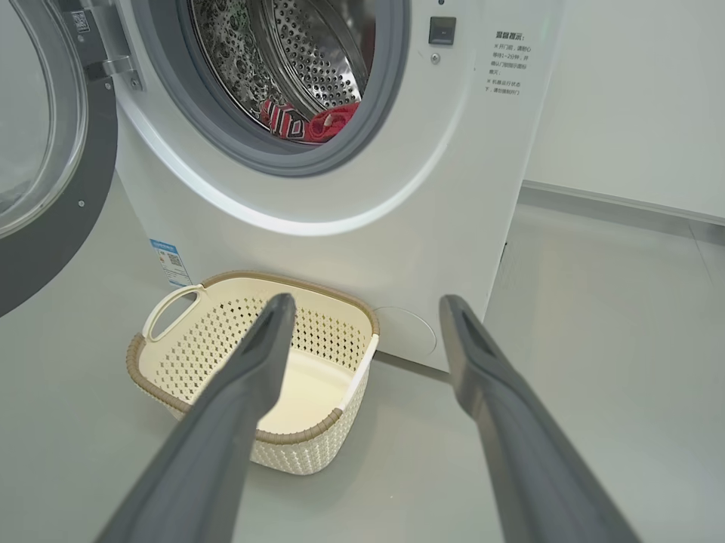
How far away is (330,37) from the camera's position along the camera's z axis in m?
0.65

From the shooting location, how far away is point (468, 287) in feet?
1.44

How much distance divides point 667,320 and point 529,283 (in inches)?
9.41

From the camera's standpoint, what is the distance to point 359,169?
416mm

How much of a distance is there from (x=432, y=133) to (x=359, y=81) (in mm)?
369

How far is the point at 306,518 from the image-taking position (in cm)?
43.1

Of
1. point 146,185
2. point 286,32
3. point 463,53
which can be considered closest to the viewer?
point 463,53

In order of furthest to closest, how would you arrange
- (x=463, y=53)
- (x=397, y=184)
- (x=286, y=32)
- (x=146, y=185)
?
(x=286, y=32) → (x=146, y=185) → (x=397, y=184) → (x=463, y=53)

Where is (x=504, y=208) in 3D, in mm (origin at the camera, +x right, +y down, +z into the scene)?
(137, -62, 365)

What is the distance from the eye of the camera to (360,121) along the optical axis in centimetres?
37.6

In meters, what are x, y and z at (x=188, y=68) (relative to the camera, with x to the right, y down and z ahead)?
(-0.220, -0.257, 0.454)

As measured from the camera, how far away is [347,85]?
677 millimetres

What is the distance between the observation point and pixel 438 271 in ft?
1.45

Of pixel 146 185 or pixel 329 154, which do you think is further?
pixel 146 185

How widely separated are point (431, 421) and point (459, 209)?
305 millimetres

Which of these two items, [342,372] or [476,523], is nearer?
[476,523]

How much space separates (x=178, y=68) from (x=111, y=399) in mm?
479

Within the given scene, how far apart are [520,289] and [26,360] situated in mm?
894

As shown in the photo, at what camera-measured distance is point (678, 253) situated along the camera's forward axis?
2.696 feet

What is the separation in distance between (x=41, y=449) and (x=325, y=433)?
16.55 inches

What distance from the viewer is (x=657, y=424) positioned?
521 mm

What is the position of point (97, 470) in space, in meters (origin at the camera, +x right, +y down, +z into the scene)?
(-0.344, 0.260, 0.461)
